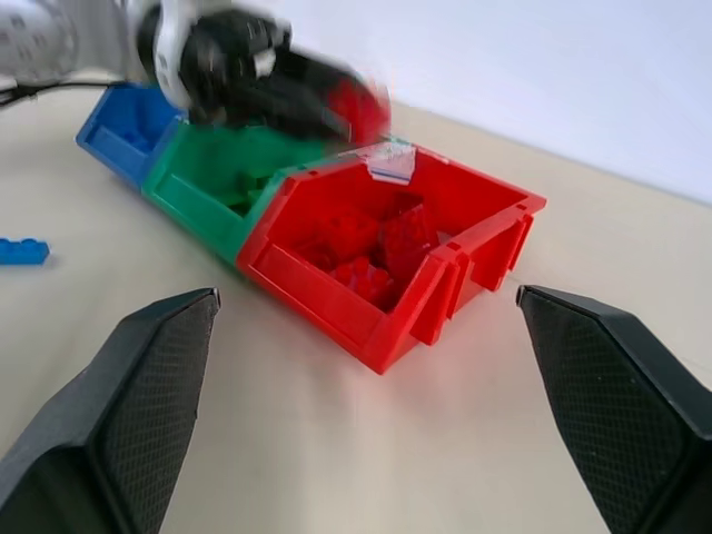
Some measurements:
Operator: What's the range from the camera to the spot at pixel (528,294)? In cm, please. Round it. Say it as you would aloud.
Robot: ten centimetres
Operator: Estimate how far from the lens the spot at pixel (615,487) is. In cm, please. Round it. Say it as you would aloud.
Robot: seven centimetres
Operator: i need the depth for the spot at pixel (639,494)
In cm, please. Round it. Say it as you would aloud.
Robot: six centimetres
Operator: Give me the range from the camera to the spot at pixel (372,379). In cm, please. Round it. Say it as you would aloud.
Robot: twenty-five centimetres
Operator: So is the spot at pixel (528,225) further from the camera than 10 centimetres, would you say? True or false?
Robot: true
